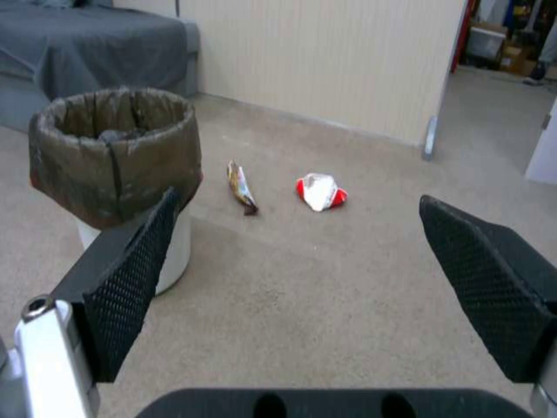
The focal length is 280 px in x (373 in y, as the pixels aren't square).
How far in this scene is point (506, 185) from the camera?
1.098m

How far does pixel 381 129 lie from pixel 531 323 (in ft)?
4.600

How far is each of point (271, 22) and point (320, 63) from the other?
0.941ft

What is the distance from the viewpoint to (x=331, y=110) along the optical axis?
1.427m

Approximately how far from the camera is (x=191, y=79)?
1.558 metres

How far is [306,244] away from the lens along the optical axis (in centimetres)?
73.7

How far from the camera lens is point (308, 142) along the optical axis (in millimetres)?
1253

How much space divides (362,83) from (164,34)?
3.011 ft

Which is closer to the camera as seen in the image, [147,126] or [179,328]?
[179,328]

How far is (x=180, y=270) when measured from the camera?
0.606 m

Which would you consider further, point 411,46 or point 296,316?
point 411,46

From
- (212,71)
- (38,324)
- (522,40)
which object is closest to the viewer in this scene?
(38,324)

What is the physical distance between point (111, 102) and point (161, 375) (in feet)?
1.414

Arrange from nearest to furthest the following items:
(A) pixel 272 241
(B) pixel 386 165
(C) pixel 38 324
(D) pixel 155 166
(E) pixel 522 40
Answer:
(C) pixel 38 324 → (D) pixel 155 166 → (A) pixel 272 241 → (B) pixel 386 165 → (E) pixel 522 40

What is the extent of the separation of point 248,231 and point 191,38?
1.068m

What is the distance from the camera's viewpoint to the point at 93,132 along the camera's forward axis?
1.900 feet

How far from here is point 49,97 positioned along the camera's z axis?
891mm

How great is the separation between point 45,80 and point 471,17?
428.6 cm

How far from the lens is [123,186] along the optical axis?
0.439 metres

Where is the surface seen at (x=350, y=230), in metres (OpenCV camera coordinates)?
(0.201, 0.045, 0.796)

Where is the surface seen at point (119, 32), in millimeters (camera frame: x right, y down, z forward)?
(-596, -496, 1055)

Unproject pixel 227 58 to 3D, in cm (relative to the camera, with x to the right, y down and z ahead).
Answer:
(-27.6, -60.6, 152.7)

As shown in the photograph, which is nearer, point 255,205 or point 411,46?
point 255,205
